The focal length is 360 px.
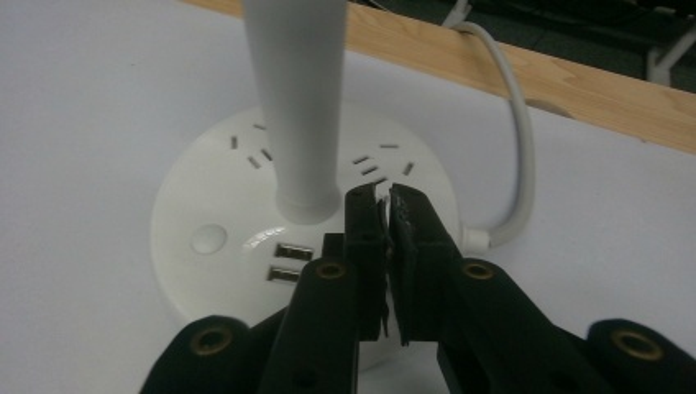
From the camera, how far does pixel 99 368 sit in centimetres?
12.5

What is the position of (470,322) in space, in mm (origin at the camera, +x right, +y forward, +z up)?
(21, 61, -22)

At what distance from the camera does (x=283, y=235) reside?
12.5 cm

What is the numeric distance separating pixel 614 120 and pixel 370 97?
0.580 feet

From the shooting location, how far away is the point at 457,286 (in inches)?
2.66

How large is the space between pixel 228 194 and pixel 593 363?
0.12 m

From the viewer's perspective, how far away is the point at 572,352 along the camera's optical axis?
52 millimetres

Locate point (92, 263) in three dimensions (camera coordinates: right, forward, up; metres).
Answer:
(-0.105, 0.147, -0.027)

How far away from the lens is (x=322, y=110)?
92 mm

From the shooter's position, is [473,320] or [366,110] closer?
[473,320]

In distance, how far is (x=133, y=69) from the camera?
0.713ft

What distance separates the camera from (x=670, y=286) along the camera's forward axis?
0.514 feet

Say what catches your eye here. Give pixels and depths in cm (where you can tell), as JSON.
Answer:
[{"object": "white cord", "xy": [526, 146]}, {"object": "slim stem", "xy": [293, 97], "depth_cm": 8.6}]

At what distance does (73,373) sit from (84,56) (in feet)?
0.63

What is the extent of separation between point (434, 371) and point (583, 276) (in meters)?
0.08

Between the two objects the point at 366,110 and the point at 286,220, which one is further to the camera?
the point at 366,110

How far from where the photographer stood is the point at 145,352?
0.13m

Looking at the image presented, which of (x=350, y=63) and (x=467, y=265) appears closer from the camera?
(x=467, y=265)
